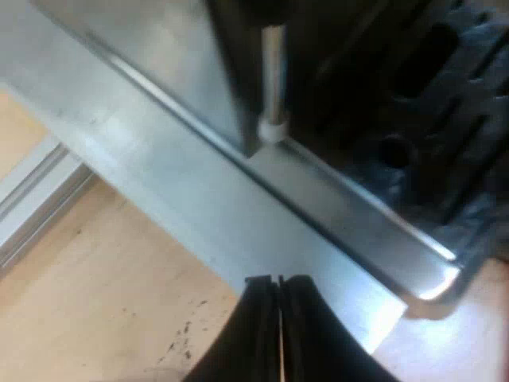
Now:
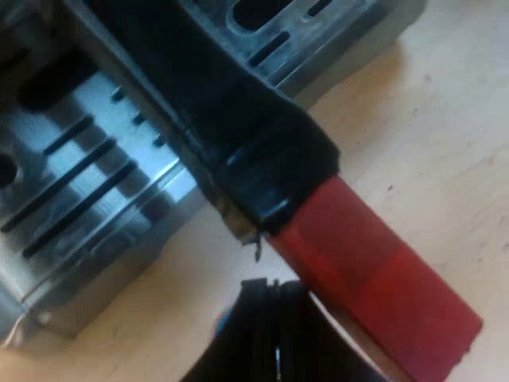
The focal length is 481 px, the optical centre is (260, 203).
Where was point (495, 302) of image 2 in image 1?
out of view
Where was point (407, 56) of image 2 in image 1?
out of view
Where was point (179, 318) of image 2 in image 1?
out of view
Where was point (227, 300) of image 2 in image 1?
out of view
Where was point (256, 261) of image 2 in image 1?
out of view
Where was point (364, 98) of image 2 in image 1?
out of view
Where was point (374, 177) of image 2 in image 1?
out of view
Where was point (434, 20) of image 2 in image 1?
out of view
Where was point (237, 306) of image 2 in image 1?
on the gripper
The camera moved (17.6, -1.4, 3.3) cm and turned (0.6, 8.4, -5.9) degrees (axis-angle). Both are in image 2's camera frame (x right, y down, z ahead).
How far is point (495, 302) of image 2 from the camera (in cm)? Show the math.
Match in image 1: out of view, so can't triangulate
Depth by eye ≈ 31.9 cm
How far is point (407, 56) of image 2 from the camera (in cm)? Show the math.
Match in image 1: out of view, so can't triangulate
Depth by eye ≈ 35.2 cm
